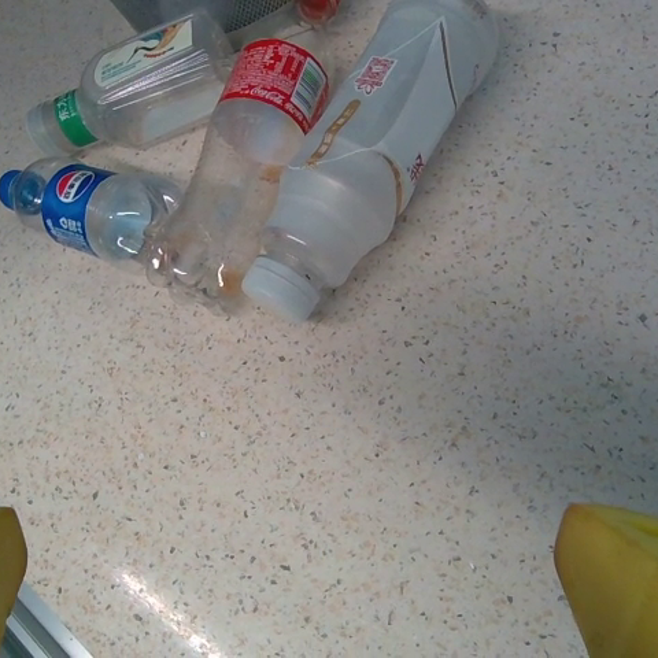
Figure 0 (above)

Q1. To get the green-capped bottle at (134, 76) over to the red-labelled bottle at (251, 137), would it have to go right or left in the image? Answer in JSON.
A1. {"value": "right"}

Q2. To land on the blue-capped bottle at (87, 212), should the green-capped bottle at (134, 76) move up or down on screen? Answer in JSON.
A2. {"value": "down"}

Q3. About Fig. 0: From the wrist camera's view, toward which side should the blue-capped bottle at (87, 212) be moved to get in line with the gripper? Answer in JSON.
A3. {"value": "right"}

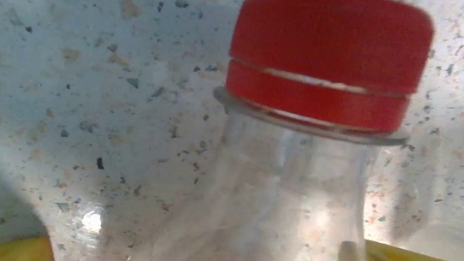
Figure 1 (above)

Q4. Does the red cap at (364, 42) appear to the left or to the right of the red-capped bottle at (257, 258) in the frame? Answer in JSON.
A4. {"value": "right"}

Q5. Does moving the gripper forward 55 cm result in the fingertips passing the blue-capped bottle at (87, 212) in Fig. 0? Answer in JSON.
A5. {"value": true}

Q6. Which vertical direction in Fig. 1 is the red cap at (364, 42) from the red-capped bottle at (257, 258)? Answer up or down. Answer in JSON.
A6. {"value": "up"}

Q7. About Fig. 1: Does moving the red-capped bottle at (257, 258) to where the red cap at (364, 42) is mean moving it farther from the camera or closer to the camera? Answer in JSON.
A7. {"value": "closer"}

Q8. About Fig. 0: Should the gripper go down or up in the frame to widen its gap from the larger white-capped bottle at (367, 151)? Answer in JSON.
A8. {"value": "down"}

